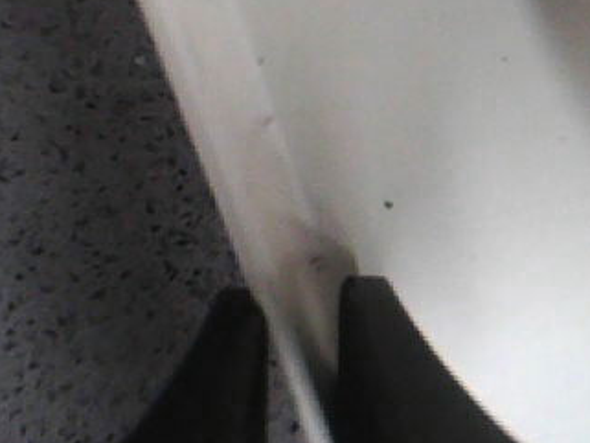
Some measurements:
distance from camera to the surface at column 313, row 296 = 13.6 cm
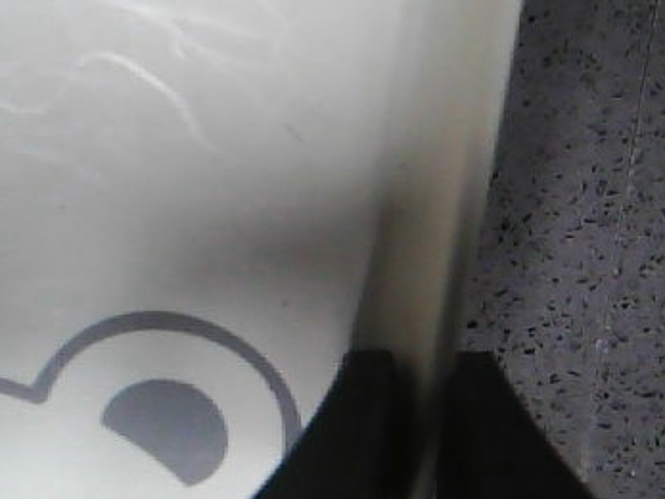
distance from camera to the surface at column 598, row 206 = 25.0 cm
